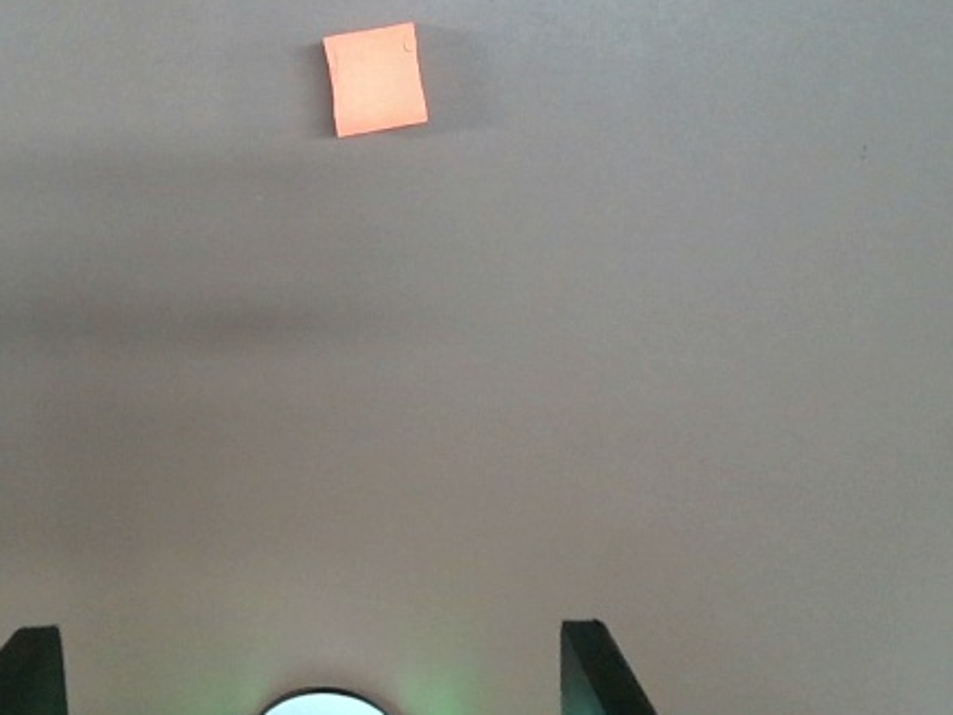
- How big is the gap between the gripper tips and the orange block at pixel <376, 79>? Tell me briefly.
- Approximately 436mm.
